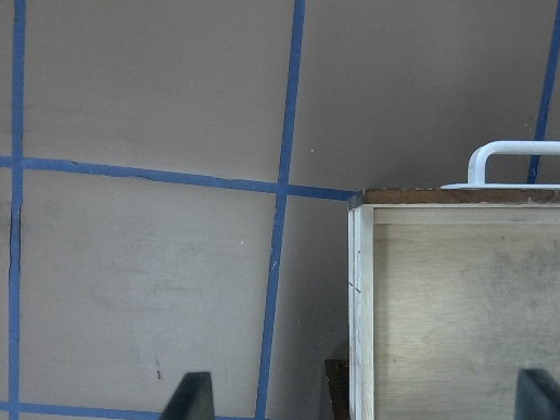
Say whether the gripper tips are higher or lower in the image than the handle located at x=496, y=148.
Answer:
lower
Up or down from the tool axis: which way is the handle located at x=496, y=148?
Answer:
up
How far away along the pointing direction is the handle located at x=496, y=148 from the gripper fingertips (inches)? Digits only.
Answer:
8.0
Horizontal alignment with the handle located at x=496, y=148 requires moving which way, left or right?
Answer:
right
